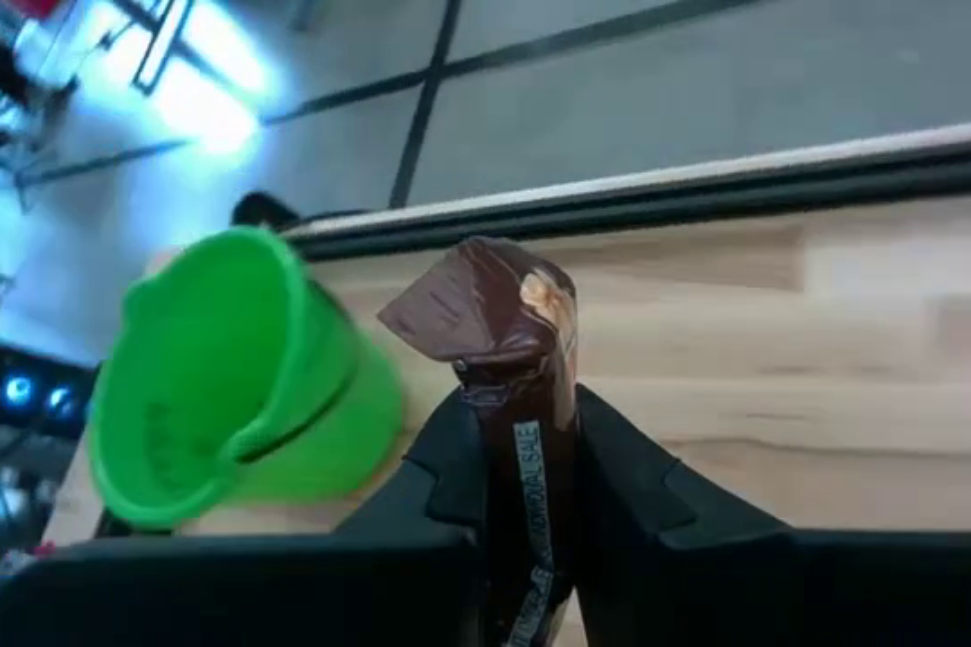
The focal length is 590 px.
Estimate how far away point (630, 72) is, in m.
1.53
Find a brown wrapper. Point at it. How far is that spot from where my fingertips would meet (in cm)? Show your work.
Where the fingertips would meet: at (541, 419), depth ≈ 10.9 cm
Brown wrapper: at (484, 313), depth ≈ 7.8 cm
Ahead = object depth - fingertip depth = 7.8 - 10.9 = -3.1 cm
Right of the fingertips ≈ -1.0 cm
Down from the fingertips ≈ -1.9 cm
Straight-line distance = √(ahead² + right² + down²) = √((-3.1)² + (-1.0)² + (-1.9)²) = 3.8 cm
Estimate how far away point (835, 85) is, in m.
1.24
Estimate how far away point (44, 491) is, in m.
1.63
